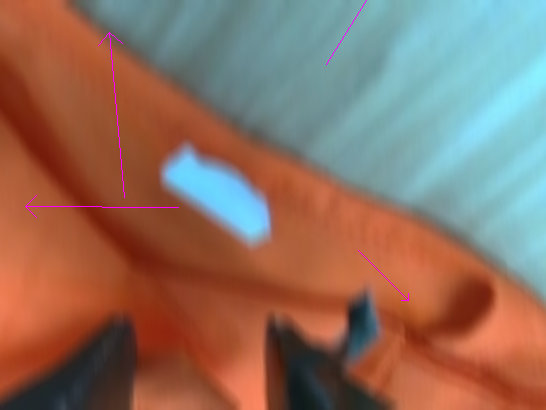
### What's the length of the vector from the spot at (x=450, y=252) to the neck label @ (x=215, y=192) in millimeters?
55 mm

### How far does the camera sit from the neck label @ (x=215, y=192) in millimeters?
138 mm

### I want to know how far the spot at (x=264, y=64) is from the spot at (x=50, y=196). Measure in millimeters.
56 mm

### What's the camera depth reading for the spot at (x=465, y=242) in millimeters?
151 mm

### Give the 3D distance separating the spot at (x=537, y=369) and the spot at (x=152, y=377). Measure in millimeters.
95 mm

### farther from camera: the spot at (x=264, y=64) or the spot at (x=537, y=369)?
the spot at (x=537, y=369)

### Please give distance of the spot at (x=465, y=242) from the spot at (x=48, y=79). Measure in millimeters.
103 mm

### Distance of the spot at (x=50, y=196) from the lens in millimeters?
139 mm

